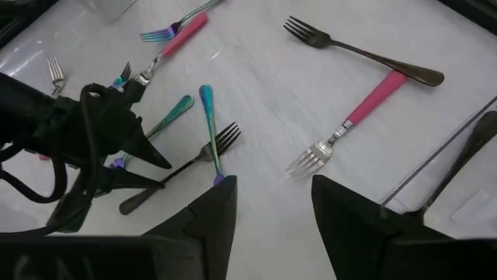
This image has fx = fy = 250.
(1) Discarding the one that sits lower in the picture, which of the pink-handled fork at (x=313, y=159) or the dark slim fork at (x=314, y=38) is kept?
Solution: The dark slim fork
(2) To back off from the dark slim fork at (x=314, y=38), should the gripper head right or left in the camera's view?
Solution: Left
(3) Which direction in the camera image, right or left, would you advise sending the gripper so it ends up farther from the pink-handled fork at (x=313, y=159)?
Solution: Left
